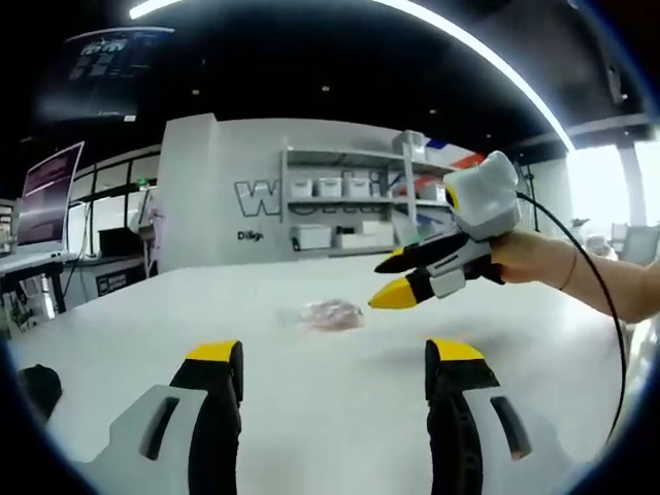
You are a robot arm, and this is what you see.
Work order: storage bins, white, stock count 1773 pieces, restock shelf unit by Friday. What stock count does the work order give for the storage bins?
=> The work order gives a stock count of 1773 pieces.
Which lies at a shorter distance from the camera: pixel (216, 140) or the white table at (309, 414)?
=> The white table at (309, 414)
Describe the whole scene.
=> A wide-angle view looks across a white surface in a bright room with a dark ceiling and a curved strip light. A person's arm reaches in from the right with a hand-held gripper, near a small, clear, pinkish item lying on the surface. Behind it are a white wall with lettering, shelves with white bins, and a screen on the left.
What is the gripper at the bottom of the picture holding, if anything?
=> It isn't holding anything; there is nothing between its two fingers.
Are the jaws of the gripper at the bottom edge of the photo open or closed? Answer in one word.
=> Open
